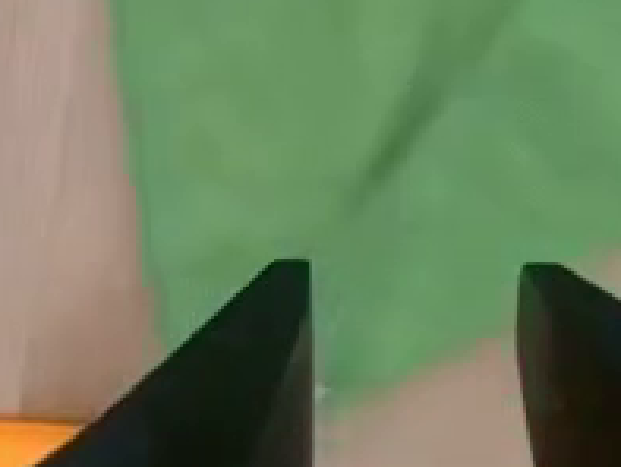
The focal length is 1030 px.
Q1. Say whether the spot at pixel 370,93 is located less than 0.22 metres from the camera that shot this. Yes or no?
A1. no

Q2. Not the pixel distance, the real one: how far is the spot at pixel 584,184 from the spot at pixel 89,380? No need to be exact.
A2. roughly 0.16 metres

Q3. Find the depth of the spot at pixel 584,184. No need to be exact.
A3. roughly 0.30 metres

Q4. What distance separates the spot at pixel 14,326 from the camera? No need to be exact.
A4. roughly 0.32 metres

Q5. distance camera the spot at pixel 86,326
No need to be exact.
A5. roughly 0.32 metres

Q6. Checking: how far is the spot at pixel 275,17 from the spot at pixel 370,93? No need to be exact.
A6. roughly 0.04 metres

